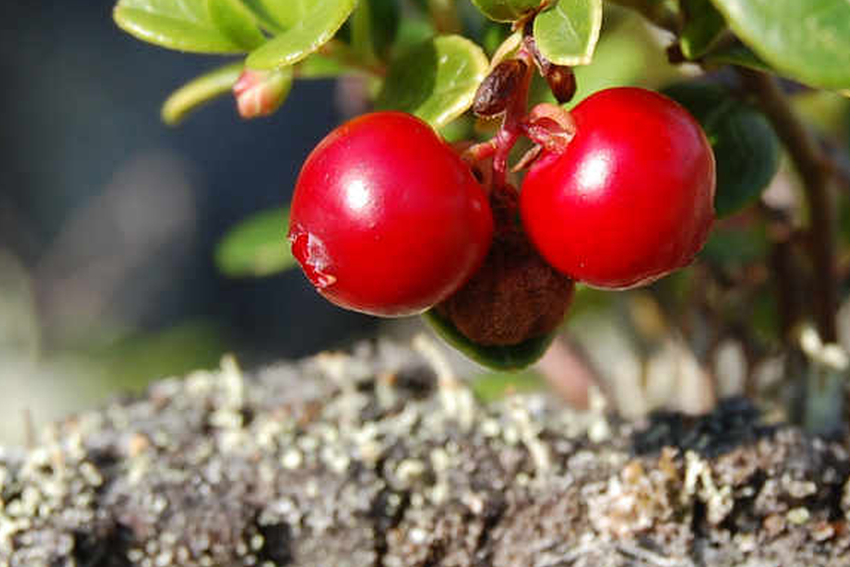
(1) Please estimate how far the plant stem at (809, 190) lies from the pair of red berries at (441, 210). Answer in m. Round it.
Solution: 0.03m.
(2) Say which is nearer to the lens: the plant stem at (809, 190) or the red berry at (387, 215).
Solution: The red berry.
